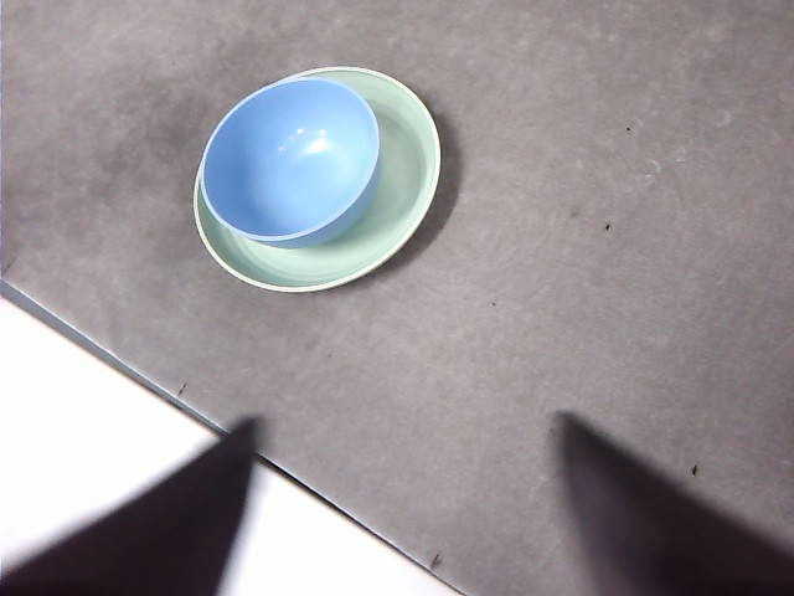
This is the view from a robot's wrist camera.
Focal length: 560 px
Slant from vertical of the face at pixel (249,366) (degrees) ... 90°
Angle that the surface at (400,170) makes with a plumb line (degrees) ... 86°
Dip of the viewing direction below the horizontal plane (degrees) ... 65°
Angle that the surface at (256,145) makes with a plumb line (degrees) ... 34°
